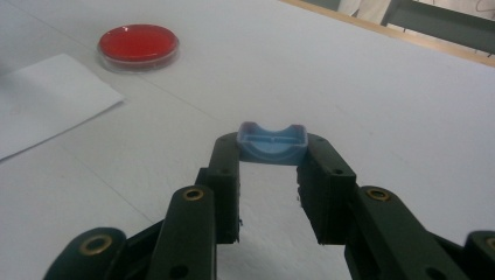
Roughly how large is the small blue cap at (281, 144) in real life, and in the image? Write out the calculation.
Real size ≈ 2.2 cm
Opposite edges: (237, 142), (307, 146)
Size in the image = sqrt((307 - 237)^2 + (146 - 142)^2) = 70 px
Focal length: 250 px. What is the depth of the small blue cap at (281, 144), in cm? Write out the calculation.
Depth = focal length * real size / size in the image = 250 * 2.2 / 70 = 7.9 cm
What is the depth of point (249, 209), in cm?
15.5
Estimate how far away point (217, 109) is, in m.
0.22
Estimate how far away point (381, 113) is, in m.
0.23
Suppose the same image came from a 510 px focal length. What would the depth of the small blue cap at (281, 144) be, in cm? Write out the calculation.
Depth = focal length * real size / size in the image = 510 * 2.2 / 70 = 16.0 cm
